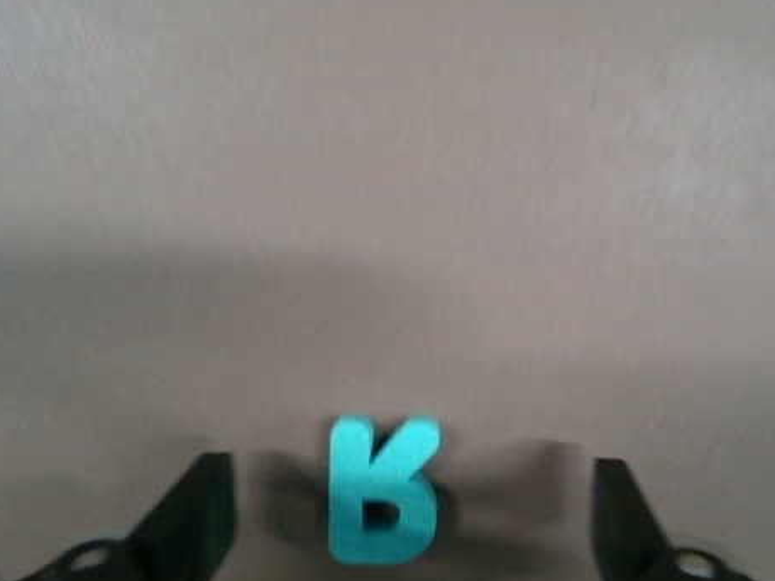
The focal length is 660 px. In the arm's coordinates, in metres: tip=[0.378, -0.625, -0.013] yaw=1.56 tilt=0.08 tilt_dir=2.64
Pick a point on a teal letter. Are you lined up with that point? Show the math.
Teal letter: pixel (381, 493)
Going straight down, the gripper lands at: (414, 494)
Gap right in the image: about -0.008 m
Gap up in the image: about 0.004 m
Image right, in the arm's axes = (cos(yaw), sin(yaw)) = (cos(1.56), sin(1.56)) = (0.011, 1.000)
Image up, in the arm's axes = (-sin(yaw), cos(yaw)) = (-1.000, 0.011)
Move = gap right * image right + gap up * image up = -0.008 * (0.011, 1.000) + 0.004 * (-1.000, 0.011) = (-0.004, -0.008) m
New position = tip + move = (0.378, -0.625) + (-0.004, -0.008) = (0.374, -0.633) m
Distance to move = sqrt((-0.004)^2 + (-0.008)^2) = 0.009 m
Lined up (within 0.02 m)? 0.009 < 0.02, so yes
